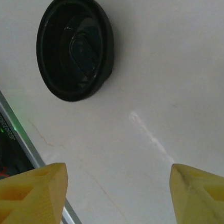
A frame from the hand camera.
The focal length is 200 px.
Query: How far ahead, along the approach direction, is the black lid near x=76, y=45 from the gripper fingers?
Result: 12.4cm
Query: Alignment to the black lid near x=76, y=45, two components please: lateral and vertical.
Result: Left by 4.0cm, up by 3.4cm
